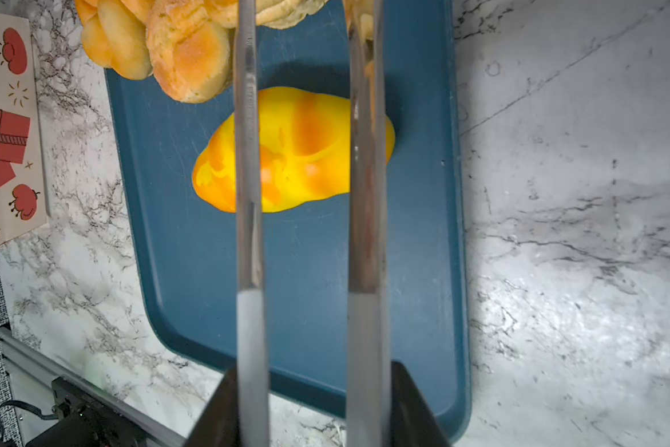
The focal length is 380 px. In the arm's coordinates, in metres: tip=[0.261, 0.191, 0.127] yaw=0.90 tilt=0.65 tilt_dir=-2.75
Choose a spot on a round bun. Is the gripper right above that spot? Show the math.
Round bun: at (187, 40)
Spot straight below the gripper: (443, 251)
Error right in the picture: about -0.131 m
Error up in the picture: about 0.096 m
Picture right, in the arm's axes = (cos(yaw), sin(yaw)) = (cos(0.90), sin(0.90)) = (0.622, 0.783)
Picture up, in the arm's axes = (-sin(yaw), cos(yaw)) = (-0.783, 0.622)
Move = error right * picture right + error up * picture up = -0.131 * (0.622, 0.783) + 0.096 * (-0.783, 0.622) = (-0.157, -0.043) m
Goal = tip + move = (0.261, 0.191) + (-0.157, -0.043) = (0.104, 0.148) m
Length of the move = sqrt((-0.157)^2 + (-0.043)^2) = 0.163 m
Lined up (within 0.02 m)? 0.163 >= 0.02, so no
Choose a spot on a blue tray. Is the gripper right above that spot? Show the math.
Blue tray: at (183, 233)
Spot straight below the gripper: (443, 251)
Error right in the picture: about -0.198 m
Error up in the picture: about -0.028 m (measured parallel to the ground, though from here the point appears above the landing spot)
Picture right, in the arm's axes = (cos(yaw), sin(yaw)) = (cos(0.90), sin(0.90)) = (0.622, 0.783)
Picture up, in the arm's axes = (-sin(yaw), cos(yaw)) = (-0.783, 0.622)
Move = error right * picture right + error up * picture up = -0.198 * (0.622, 0.783) + (-0.028) * (-0.783, 0.622) = (-0.101, -0.172) m
Goal = tip + move = (0.261, 0.191) + (-0.101, -0.172) = (0.160, 0.019) m
Length of the move = sqrt((-0.101)^2 + (-0.172)^2) = 0.199 m
Lined up (within 0.02 m)? 0.199 >= 0.02, so no
